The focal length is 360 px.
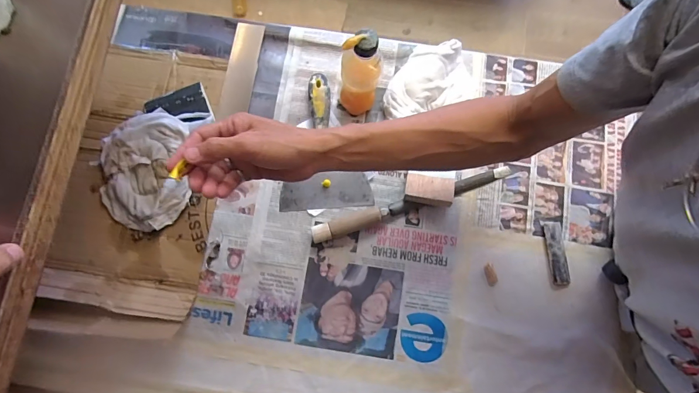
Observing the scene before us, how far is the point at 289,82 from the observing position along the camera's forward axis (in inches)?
22.94

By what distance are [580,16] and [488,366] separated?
70.25 inches

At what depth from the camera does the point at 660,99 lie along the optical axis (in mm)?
253

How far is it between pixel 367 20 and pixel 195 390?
153.2 centimetres

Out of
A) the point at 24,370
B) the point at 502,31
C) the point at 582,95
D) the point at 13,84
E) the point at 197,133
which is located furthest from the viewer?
the point at 502,31

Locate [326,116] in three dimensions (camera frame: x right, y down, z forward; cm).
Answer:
(-3.7, -12.5, 55.6)

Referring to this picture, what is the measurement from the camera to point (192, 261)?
1.723 ft

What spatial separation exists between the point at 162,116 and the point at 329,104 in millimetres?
256

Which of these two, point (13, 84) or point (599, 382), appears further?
point (599, 382)

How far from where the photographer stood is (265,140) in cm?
33.2

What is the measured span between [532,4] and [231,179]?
5.872 feet

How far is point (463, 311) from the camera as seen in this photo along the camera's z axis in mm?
522

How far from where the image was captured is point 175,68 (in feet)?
1.909

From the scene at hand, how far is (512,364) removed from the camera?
0.514 m

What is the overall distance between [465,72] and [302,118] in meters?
0.282

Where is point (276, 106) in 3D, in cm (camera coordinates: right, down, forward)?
(-11.9, -14.6, 57.4)

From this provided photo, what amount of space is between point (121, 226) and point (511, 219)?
1.956ft

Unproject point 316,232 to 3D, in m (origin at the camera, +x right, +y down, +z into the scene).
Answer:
(-0.048, 0.053, 0.514)

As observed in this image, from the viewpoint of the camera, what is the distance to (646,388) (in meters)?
0.498

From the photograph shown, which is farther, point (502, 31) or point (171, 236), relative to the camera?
point (502, 31)

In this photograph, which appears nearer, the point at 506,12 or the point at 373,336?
the point at 373,336

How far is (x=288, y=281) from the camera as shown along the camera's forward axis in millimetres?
527

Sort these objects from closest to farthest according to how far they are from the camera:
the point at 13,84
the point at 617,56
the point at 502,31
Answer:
the point at 617,56 → the point at 13,84 → the point at 502,31
